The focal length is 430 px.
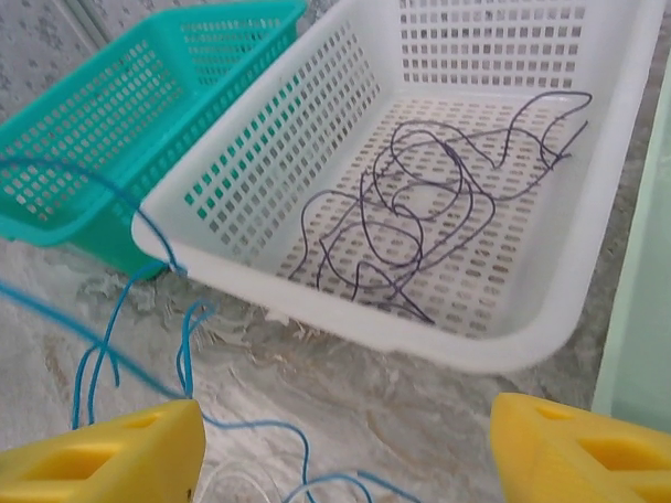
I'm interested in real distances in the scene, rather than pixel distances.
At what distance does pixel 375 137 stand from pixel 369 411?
0.881ft

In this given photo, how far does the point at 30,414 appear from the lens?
33.9 cm

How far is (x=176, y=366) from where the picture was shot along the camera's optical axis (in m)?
0.328

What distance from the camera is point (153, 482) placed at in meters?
0.072

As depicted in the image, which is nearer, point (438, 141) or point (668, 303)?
point (668, 303)

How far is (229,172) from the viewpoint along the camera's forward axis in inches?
12.87

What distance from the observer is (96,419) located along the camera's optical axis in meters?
0.319

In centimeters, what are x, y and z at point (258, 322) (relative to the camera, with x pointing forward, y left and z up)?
(33.3, 5.9, -5.5)

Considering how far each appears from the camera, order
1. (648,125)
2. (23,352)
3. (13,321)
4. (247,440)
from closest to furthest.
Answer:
(247,440) → (648,125) → (23,352) → (13,321)

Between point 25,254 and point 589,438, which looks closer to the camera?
point 589,438

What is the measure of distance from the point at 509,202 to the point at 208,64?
438 mm

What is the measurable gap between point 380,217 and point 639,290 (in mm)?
186

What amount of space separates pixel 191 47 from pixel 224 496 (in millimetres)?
531

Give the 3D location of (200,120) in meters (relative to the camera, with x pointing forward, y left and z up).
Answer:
(0.364, 0.114, 0.110)

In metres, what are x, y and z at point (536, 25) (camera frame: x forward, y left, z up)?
(0.361, -0.171, 0.192)

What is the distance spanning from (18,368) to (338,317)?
13.44 inches

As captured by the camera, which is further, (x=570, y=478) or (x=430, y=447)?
(x=430, y=447)

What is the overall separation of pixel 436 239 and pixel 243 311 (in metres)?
0.161

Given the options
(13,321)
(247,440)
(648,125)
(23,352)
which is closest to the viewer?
(247,440)

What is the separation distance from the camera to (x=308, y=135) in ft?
1.276

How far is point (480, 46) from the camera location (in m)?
0.396

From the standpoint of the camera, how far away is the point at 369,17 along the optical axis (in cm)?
42.2

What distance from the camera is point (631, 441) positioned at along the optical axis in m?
0.069
